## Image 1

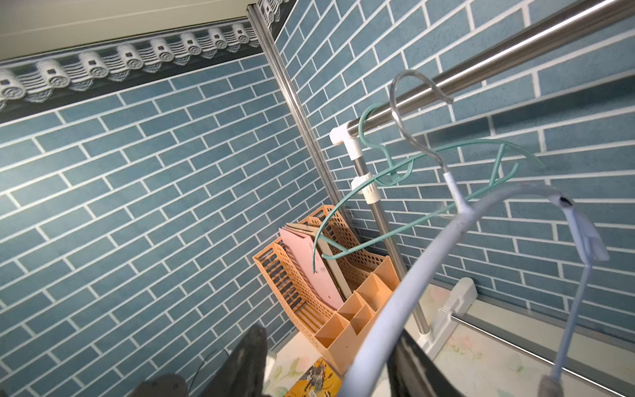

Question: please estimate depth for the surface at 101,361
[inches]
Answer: about 22.4 in

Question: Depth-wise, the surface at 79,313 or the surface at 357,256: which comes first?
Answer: the surface at 79,313

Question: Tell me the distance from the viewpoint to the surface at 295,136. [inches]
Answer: about 32.5 in

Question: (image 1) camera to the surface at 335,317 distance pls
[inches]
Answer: about 23.8 in

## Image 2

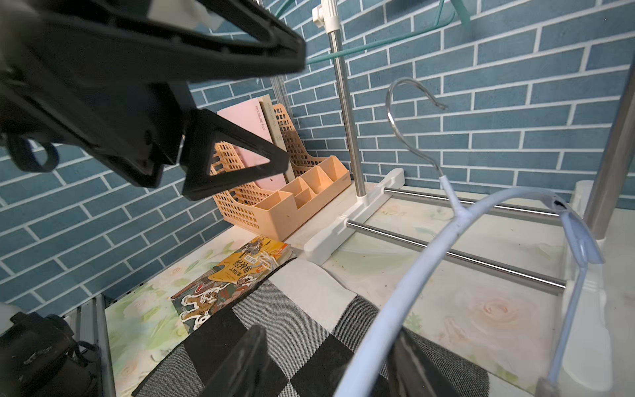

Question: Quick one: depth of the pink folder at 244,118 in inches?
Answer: about 23.5 in

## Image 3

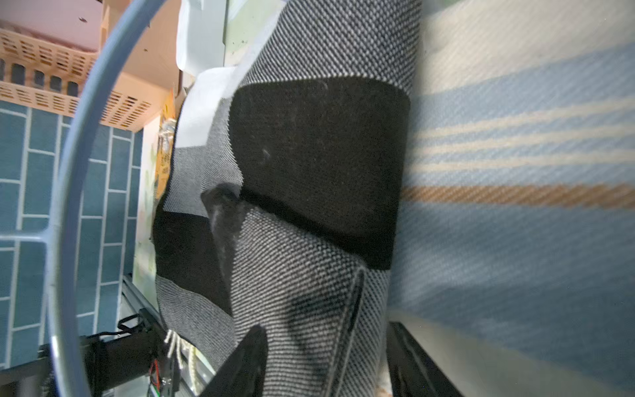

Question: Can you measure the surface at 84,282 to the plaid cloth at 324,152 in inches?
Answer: about 28.6 in

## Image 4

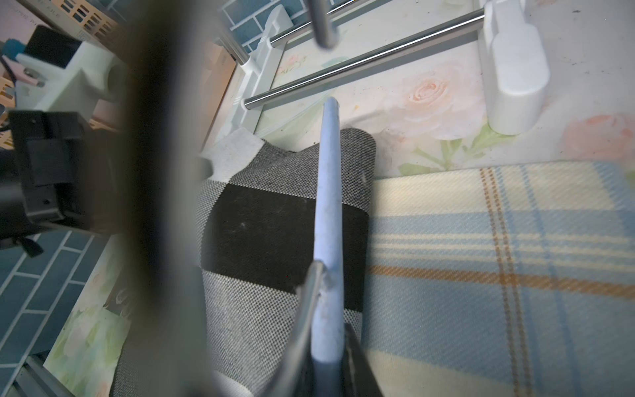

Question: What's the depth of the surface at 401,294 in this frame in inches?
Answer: about 7.0 in

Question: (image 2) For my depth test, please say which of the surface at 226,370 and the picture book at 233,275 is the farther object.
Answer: the picture book at 233,275

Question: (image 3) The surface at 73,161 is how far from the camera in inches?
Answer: about 3.9 in

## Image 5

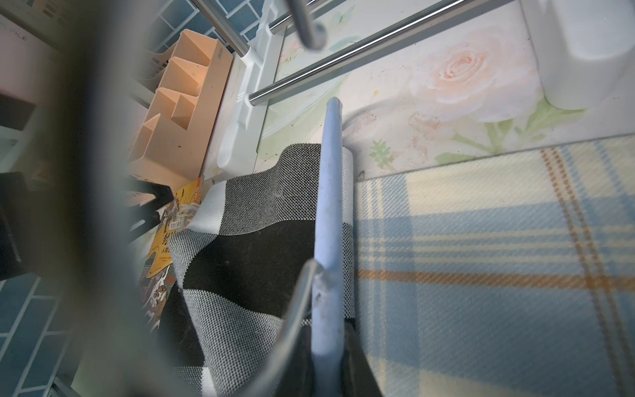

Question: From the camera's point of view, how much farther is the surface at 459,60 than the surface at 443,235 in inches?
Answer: about 2.1 in

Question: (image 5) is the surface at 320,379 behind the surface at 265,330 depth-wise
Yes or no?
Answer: no

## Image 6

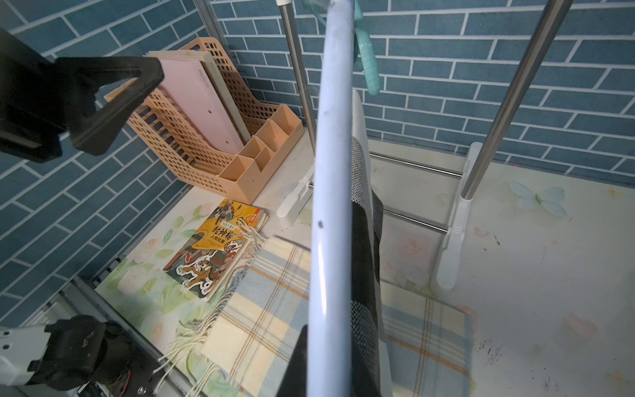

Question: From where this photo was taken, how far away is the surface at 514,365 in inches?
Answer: about 13.9 in

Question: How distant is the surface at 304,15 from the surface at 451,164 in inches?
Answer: about 21.1 in

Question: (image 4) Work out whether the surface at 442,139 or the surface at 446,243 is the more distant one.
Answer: the surface at 442,139

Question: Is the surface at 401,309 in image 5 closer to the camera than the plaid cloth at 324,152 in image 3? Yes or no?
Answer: no

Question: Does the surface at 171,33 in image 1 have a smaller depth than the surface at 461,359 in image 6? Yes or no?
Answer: no

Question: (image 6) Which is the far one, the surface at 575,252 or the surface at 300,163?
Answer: the surface at 300,163

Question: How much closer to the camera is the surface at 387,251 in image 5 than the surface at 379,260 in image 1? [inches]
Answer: 22.6 in

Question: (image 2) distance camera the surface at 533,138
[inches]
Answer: about 17.8 in

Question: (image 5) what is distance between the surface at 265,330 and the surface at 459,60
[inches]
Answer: about 12.3 in

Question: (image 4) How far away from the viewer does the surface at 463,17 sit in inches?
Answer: about 9.4 in

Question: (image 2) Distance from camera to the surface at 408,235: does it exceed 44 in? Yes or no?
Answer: no

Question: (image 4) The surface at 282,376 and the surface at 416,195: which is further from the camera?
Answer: the surface at 416,195

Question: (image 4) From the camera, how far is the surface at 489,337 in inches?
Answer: about 5.4 in

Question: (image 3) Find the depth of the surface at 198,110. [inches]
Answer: about 10.0 in

